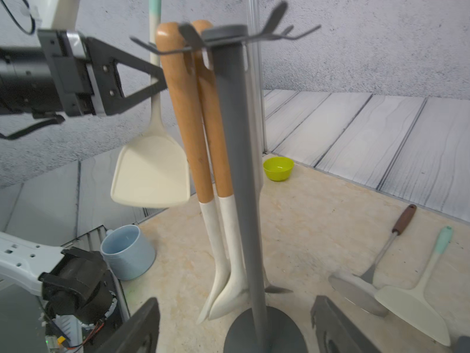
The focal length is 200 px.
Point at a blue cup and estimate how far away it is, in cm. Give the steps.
Pixel: (127, 250)
Endpoints: (112, 230), (142, 273)
Size in pixels = √((142 − 112)² + (273 − 230)²) = 52 px
Real size ≈ 12.4 cm
Distance = focal length × real size ÷ size in pixels = 200 × 12.4 ÷ 52 = 47.7 cm
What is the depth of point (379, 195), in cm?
57.9
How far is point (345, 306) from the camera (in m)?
0.37
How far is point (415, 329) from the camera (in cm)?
32.6
